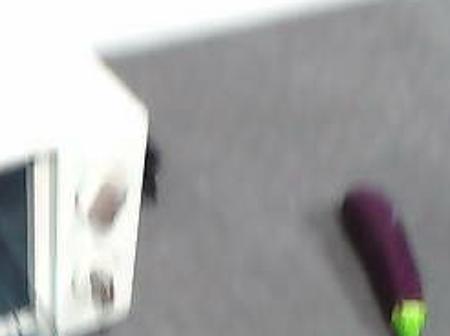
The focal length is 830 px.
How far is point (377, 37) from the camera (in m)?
1.030
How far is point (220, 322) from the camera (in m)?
0.661
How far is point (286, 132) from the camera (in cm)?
86.7
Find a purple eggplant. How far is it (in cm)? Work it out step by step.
Pixel: (374, 229)
Edge pixels: (368, 275), (413, 254)
Size in the image = √((413 - 368)² + (275 - 254)²) = 50 px
True size ≈ 4.0 cm
Depth = focal length · true size / size in the image = 830 · 4.0 / 50 = 66.4 cm
